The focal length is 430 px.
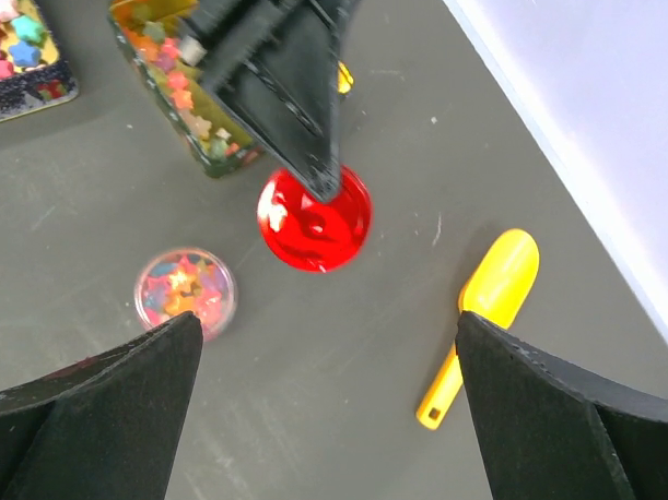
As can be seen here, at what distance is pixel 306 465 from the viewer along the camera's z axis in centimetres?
40.6

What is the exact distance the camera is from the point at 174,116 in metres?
0.38

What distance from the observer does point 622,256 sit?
568 millimetres

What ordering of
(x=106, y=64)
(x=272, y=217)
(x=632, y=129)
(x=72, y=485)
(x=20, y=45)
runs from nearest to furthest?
(x=72, y=485), (x=272, y=217), (x=20, y=45), (x=106, y=64), (x=632, y=129)

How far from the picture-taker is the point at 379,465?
16.79 inches

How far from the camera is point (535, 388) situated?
88 millimetres

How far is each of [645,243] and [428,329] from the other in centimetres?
32.9

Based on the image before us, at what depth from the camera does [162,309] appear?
346 millimetres

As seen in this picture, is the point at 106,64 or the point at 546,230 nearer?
the point at 106,64

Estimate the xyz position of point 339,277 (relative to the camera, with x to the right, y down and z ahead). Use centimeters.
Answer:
(0.6, 2.9, 44.8)

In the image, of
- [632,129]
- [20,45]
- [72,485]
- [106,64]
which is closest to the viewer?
[72,485]

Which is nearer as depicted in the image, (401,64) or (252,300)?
(252,300)

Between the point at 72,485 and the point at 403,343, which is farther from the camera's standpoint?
the point at 403,343

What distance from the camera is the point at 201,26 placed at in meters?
0.18

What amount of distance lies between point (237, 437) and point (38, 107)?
1.147 feet

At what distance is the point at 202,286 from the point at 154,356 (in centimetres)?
25.8

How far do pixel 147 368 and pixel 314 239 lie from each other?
0.476 ft

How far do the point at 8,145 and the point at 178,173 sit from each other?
0.470 feet

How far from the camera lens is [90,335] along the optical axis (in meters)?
0.37

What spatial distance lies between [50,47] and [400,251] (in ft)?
1.27

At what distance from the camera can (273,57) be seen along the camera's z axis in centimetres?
20.0

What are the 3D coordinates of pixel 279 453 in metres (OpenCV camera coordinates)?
(-0.052, 0.193, 0.401)

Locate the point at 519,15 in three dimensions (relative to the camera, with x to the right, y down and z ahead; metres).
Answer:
(0.226, -0.285, 0.517)
